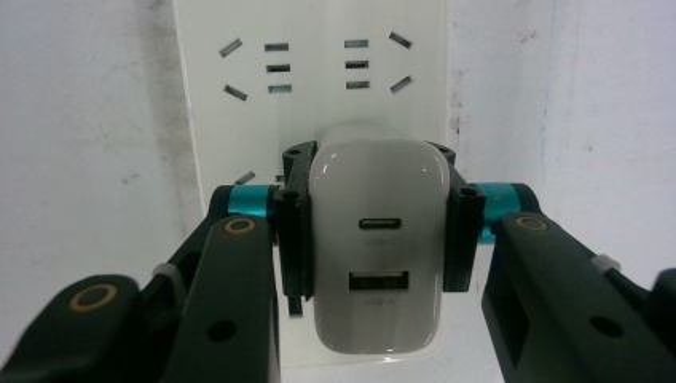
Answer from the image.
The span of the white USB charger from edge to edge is 3.2 cm.
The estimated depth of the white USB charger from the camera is 8.7 cm.
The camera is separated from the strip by 11.2 cm.
